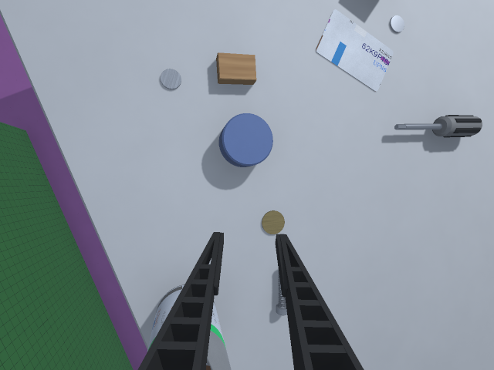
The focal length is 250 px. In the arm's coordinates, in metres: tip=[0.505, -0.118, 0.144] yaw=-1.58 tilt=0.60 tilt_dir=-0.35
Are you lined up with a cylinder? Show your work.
Cylinder: pixel (245, 140)
Spot straight below the gripper: (216, 210)
Error right in the picture ≈ 0.021 m
Error up in the picture ≈ 0.064 m
Picture right, in the arm's axes = (cos(yaw), sin(yaw)) = (cos(-1.58), sin(-1.58)) = (-0.009, -1.000)
Picture up, in the arm's axes = (-sin(yaw), cos(yaw)) = (1.000, -0.009)
Move = error right × picture right + error up × picture up = 0.021 × (-0.009, -1.000) + 0.064 × (1.000, -0.009) = (0.064, -0.022) m
New position = tip + move = (0.505, -0.118) + (0.064, -0.022) = (0.569, -0.140) m
Distance to move = √(0.064² + (-0.022)²) = 0.068 m
Lined up (within 0.02 m)? 0.068 ≥ 0.02, so no
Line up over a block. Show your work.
Block: pixel (236, 68)
Spot straight below the gripper: (216, 210)
Error right in the picture ≈ 0.013 m
Error up in the picture ≈ 0.132 m
Picture right, in the arm's axes = (cos(yaw), sin(yaw)) = (cos(-1.58), sin(-1.58)) = (-0.009, -1.000)
Picture up, in the arm's axes = (-sin(yaw), cos(yaw)) = (1.000, -0.009)
Move = error right × picture right + error up × picture up = 0.013 × (-0.009, -1.000) + 0.132 × (1.000, -0.009) = (0.132, -0.014) m
New position = tip + move = (0.505, -0.118) + (0.132, -0.014) = (0.637, -0.132) m
Distance to move = √(0.132² + (-0.014)²) = 0.133 m
Lined up to begin with (within 0.02 m)? 0.133 ≥ 0.02, so no
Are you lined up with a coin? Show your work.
Coin: pixel (272, 222)
Spot straight below the gripper: (216, 210)
Error right in the picture ≈ 0.057 m
Error up in the picture ≈ -0.012 m
Picture right, in the arm's axes = (cos(yaw), sin(yaw)) = (cos(-1.58), sin(-1.58)) = (-0.009, -1.000)
Picture up, in the arm's axes = (-sin(yaw), cos(yaw)) = (1.000, -0.009)
Move = error right × picture right + error up × picture up = 0.057 × (-0.009, -1.000) + (-0.012) × (1.000, -0.009) = (-0.013, -0.057) m
New position = tip + move = (0.505, -0.118) + (-0.013, -0.057) = (0.492, -0.175) m
Distance to move = √((-0.013)² + (-0.057)²) = 0.058 m
Lined up (within 0.02 m)? 0.058 ≥ 0.02, so no
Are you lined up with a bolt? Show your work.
Bolt: pixel (281, 302)
Spot straight below the gripper: (216, 210)
Error right in the picture ≈ 0.066 m
Error up in the picture ≈ -0.090 m
Picture right, in the arm's axes = (cos(yaw), sin(yaw)) = (cos(-1.58), sin(-1.58)) = (-0.009, -1.000)
Picture up, in the arm's axes = (-sin(yaw), cos(yaw)) = (1.000, -0.009)
Move = error right × picture right + error up × picture up = 0.066 × (-0.009, -1.000) + (-0.090) × (1.000, -0.009) = (-0.091, -0.065) m
New position = tip + move = (0.505, -0.118) + (-0.091, -0.065) = (0.414, -0.183) m
Distance to move = √((-0.091)² + (-0.065)²) = 0.112 m
Lined up (within 0.02 m)? 0.112 ≥ 0.02, so no
